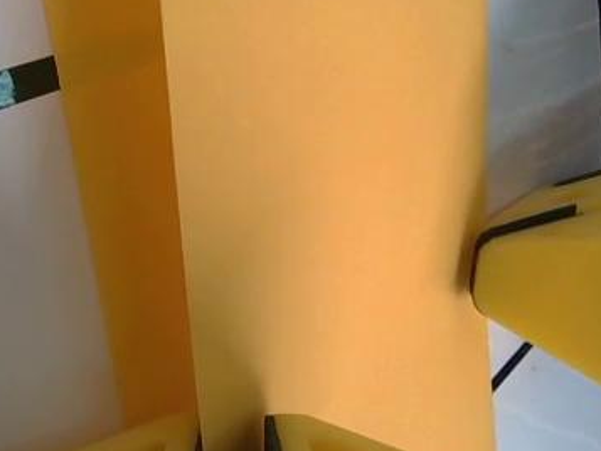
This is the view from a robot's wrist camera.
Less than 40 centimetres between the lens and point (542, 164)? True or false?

True.

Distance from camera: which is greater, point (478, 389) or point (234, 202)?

Point (478, 389).

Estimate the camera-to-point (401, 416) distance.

12.7 centimetres.

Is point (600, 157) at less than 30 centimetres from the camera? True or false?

True.

